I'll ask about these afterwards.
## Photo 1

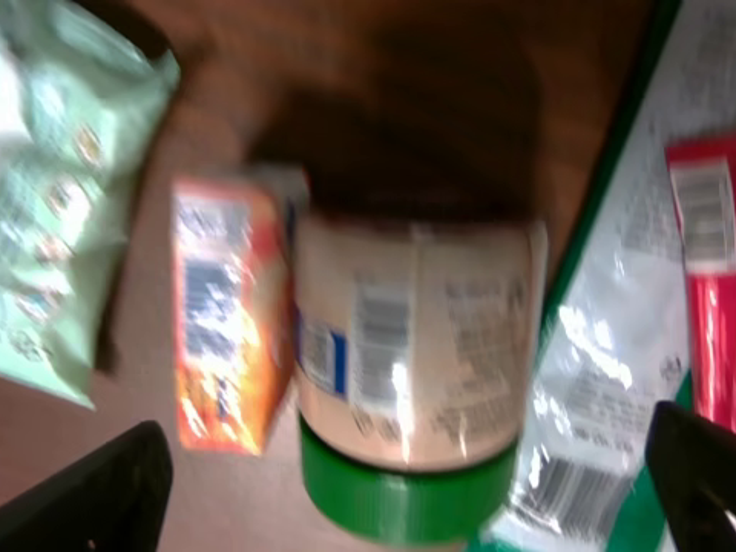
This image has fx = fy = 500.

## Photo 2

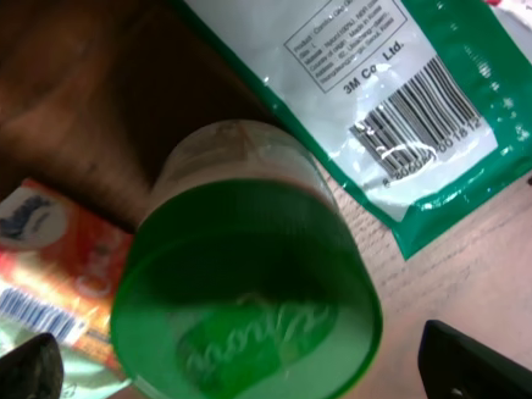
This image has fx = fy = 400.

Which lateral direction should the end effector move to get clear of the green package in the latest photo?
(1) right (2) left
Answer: 2
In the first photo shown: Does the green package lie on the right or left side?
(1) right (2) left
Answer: 2
